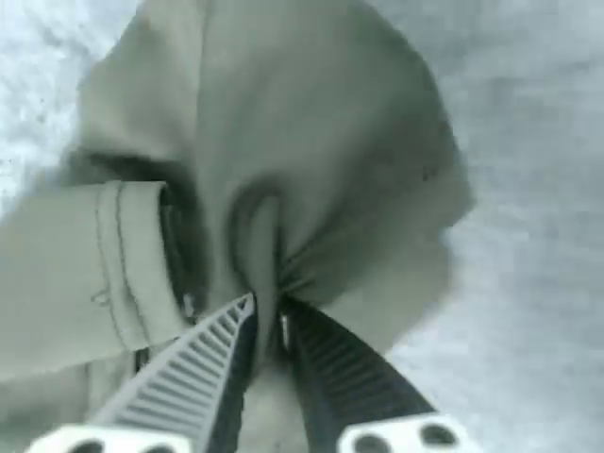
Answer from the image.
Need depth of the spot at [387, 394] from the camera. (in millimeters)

91 millimeters

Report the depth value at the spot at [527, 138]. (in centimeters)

13.5 centimeters

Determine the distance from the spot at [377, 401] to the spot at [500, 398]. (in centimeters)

12.7 centimeters

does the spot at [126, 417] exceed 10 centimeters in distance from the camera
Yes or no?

No

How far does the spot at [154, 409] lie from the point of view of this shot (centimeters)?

8.5 centimeters

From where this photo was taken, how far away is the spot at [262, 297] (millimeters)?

135 millimeters

